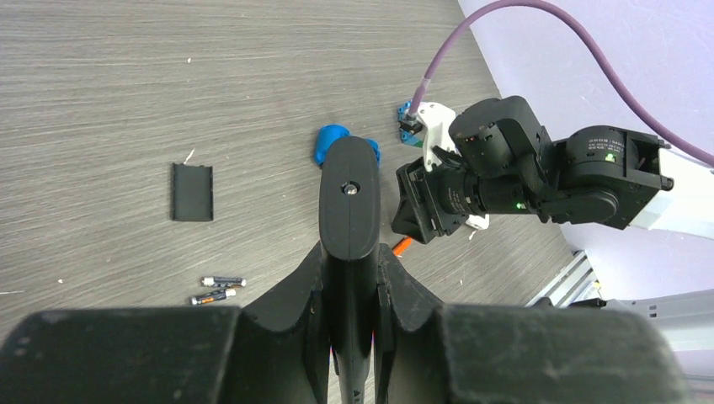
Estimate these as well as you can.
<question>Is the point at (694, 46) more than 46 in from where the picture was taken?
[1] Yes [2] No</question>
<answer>[2]</answer>
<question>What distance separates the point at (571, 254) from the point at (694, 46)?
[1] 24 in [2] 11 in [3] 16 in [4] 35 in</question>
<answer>[3]</answer>
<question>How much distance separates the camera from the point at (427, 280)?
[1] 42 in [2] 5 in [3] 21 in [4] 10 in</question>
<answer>[3]</answer>
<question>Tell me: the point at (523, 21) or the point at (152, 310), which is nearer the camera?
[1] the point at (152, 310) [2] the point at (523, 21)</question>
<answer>[1]</answer>
